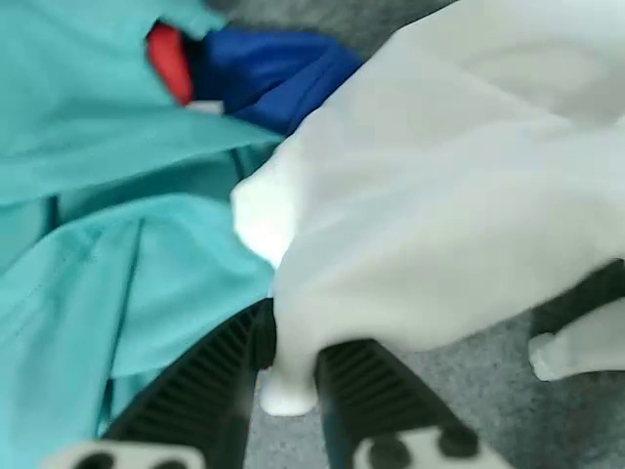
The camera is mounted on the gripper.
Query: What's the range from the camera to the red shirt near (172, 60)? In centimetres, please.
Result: 17 cm
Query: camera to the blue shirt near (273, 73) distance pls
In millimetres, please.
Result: 203 mm
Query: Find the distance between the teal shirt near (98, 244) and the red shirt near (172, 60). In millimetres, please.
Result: 77 mm
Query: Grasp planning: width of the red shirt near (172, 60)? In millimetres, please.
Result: 14 mm
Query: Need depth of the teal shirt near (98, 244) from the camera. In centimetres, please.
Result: 17 cm
